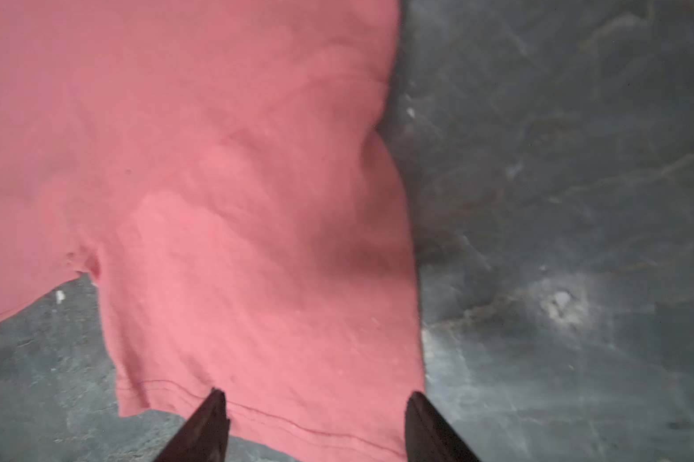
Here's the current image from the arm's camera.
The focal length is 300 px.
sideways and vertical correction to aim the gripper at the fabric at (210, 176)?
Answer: Left 0.052 m and up 0.045 m.
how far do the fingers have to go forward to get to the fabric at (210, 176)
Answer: 0.085 m.
